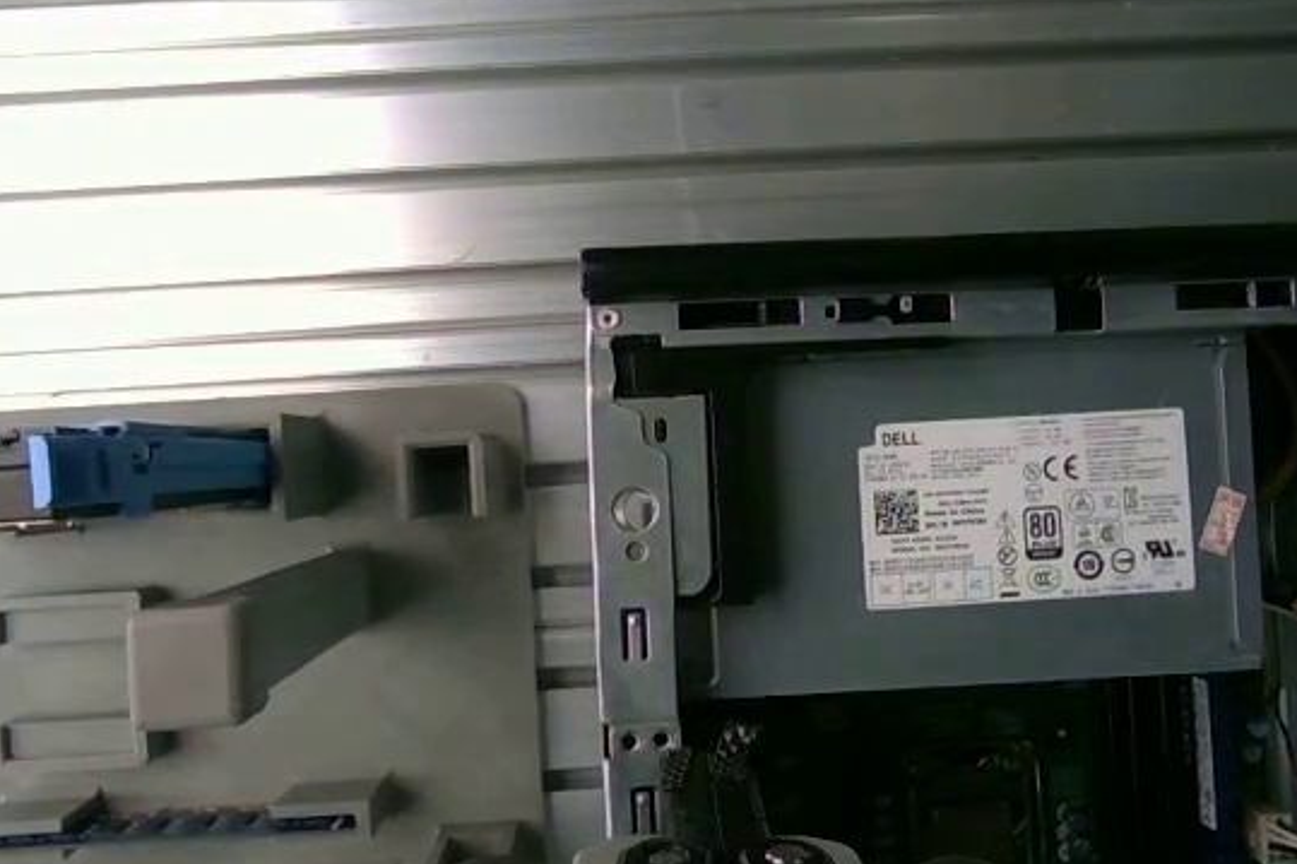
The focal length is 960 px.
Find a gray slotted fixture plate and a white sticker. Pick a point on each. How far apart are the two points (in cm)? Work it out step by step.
Gray slotted fixture plate: at (422, 701), depth ≈ 36.1 cm
White sticker: at (1038, 504), depth ≈ 21.7 cm
Offset across the image ≈ 19.6 cm
Depth offset = 36.1 - 21.7 = 14.4 cm
Straight-line distance = √(offset across the image² + depth offset²) = √(19.6² + 14.4²) = 24.3 cm
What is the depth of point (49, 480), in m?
0.205
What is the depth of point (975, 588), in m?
0.217
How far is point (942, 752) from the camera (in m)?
0.352
